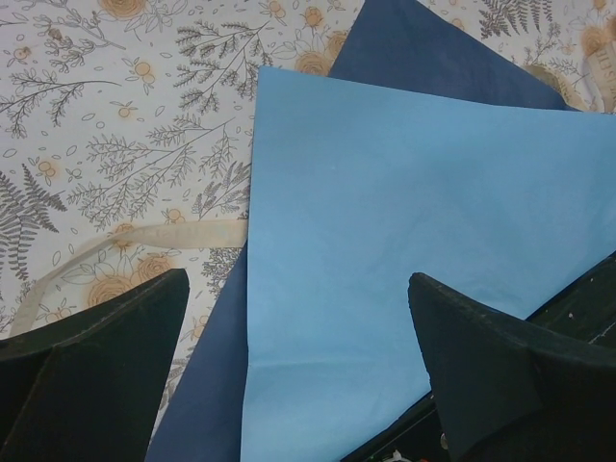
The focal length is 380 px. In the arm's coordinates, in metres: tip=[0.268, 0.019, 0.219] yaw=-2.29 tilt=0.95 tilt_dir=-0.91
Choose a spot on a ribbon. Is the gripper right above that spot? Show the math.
Ribbon: at (218, 233)
Going straight down, the gripper lands at: (244, 265)
Offset right in the picture ≈ -0.022 m
Offset up in the picture ≈ 0.028 m
Picture right, in the arm's axes = (cos(yaw), sin(yaw)) = (cos(-2.29), sin(-2.29)) = (-0.659, -0.752)
Picture up, in the arm's axes = (-sin(yaw), cos(yaw)) = (0.752, -0.659)
Move = offset right * picture right + offset up * picture up = -0.022 * (-0.659, -0.752) + 0.028 * (0.752, -0.659) = (0.036, -0.002) m
New position = tip + move = (0.268, 0.019) + (0.036, -0.002) = (0.304, 0.017) m
Length of the move = sqrt(0.036^2 + (-0.002)^2) = 0.036 m
Lined up (within 0.02 m)? 0.036 >= 0.02, so no
